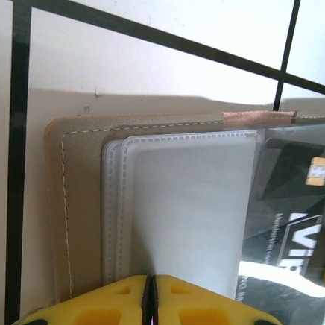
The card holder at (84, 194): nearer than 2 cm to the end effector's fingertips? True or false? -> False.
